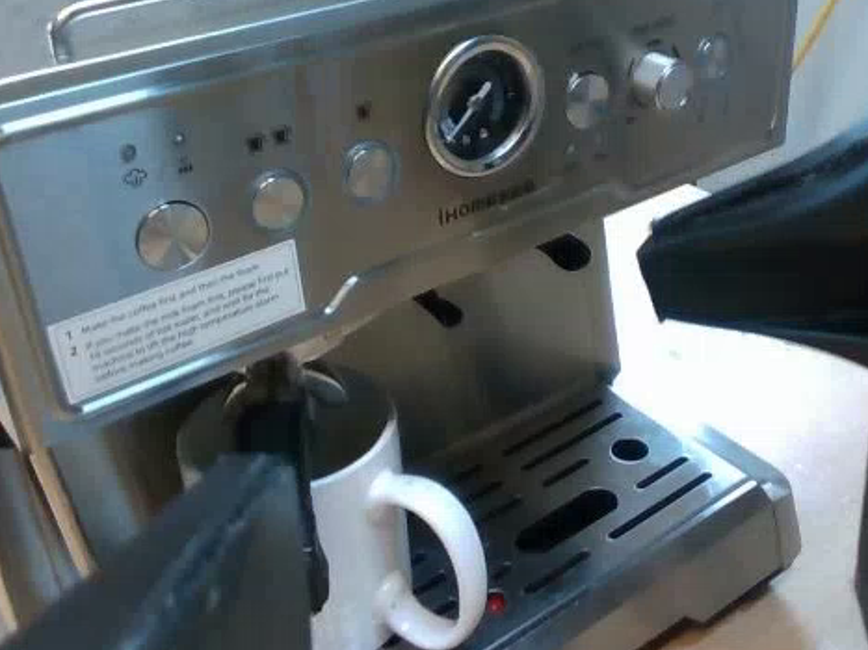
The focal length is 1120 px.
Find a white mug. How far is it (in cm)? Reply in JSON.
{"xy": [361, 489], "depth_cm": 40.6}
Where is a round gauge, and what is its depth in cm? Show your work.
Position in the image: (486, 108)
Edges: (485, 38), (485, 173)
Size in pixels = 173 - 38 = 135 px
Actual size ≈ 4.3 cm
Depth = focal length · actual size / size in pixels = 1120 · 4.3 / 135 = 35.7 cm
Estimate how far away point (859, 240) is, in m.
0.230
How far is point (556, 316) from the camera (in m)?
0.570
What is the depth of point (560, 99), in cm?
36.8
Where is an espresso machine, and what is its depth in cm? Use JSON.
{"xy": [313, 93], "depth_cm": 30.7}
